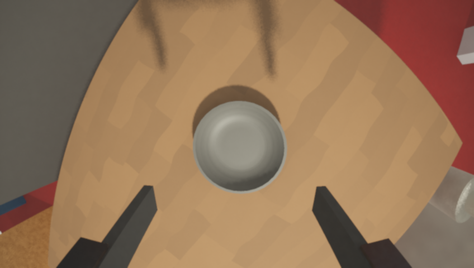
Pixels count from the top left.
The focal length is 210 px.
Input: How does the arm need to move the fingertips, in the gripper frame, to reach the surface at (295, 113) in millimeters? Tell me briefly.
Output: Head 70 millimeters right, 38 millimeters up and 116 millimeters forward.
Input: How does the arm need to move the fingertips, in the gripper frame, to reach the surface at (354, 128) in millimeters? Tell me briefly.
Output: Head 145 millimeters right, 23 millimeters up and 105 millimeters forward.
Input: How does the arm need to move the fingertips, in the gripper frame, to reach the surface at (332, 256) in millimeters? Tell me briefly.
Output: Head 144 millimeters right, 165 millimeters down and 82 millimeters forward.
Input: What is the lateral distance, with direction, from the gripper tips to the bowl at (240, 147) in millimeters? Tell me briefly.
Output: Best guess: 6 millimeters right.
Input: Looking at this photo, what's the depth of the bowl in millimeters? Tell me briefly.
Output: Close to 247 millimeters.
